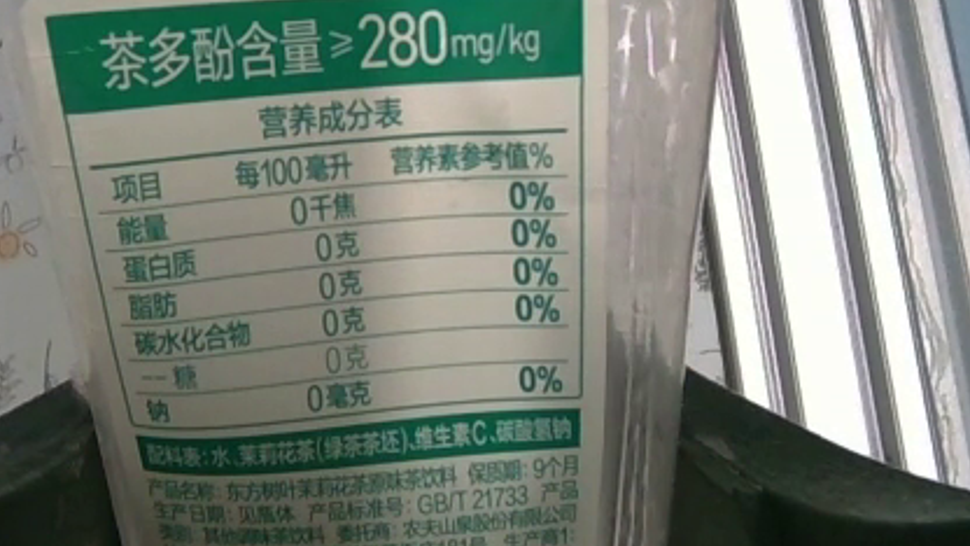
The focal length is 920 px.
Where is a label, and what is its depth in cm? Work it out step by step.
Pixel: (320, 80)
Endpoints: (89, 309), (602, 304)
Size in pixels = √((602 − 89)² + (309 − 304)²) = 513 px
Physical size ≈ 4.1 cm
Distance from the camera = focal length × physical size / size in pixels = 920 × 4.1 / 513 = 7.4 cm
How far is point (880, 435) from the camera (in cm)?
30.1
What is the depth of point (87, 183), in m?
0.07
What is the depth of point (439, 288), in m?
0.07
